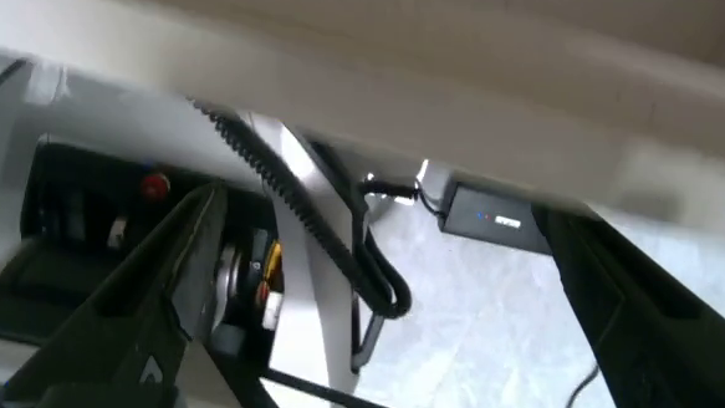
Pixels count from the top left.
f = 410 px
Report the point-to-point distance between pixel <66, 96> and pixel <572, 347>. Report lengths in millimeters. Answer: 909 millimetres
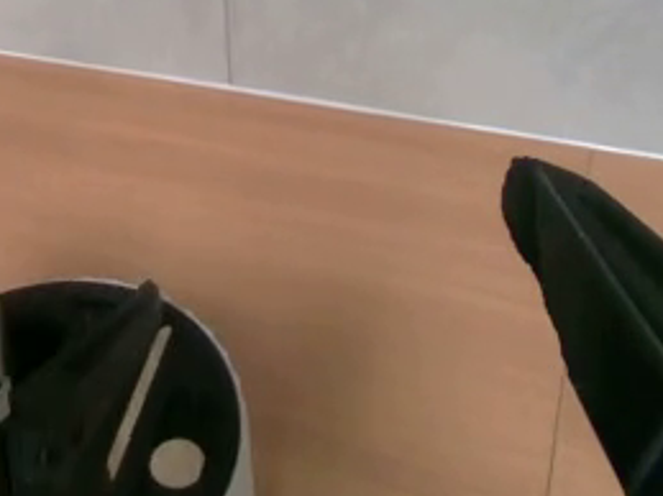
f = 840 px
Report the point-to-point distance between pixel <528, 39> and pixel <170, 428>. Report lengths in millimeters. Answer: 481 millimetres
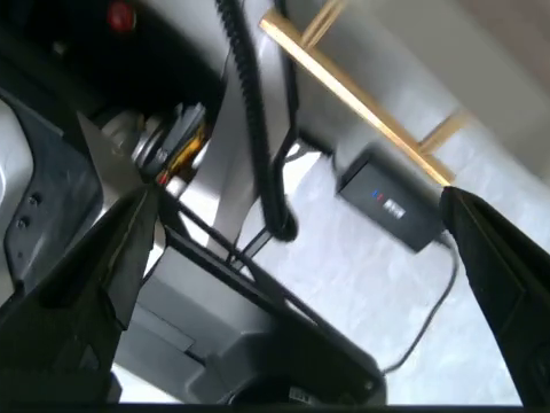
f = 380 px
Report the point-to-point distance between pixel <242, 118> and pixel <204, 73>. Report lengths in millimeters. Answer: 68 millimetres
